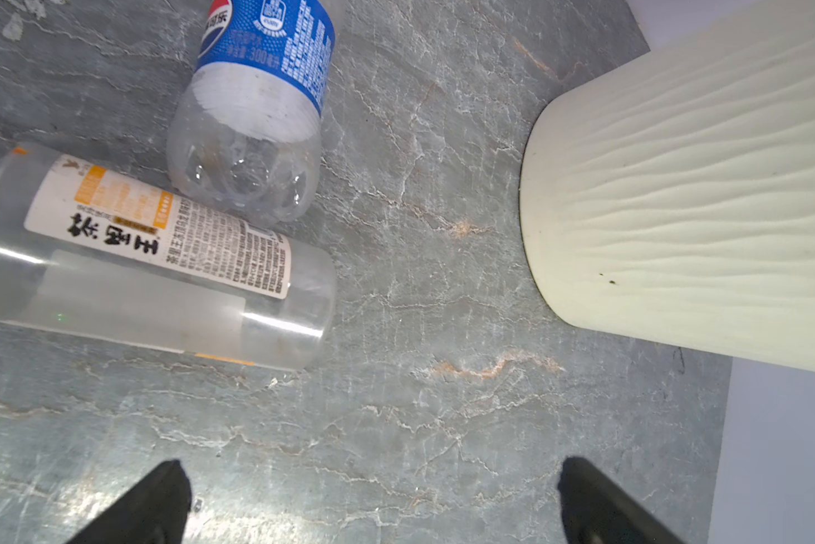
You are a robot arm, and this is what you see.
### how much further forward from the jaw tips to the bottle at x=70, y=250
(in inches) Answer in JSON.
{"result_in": 1.8}

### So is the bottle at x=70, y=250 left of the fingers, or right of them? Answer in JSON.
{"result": "left"}

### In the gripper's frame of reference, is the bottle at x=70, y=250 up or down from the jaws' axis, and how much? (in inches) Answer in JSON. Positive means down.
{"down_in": -1.6}

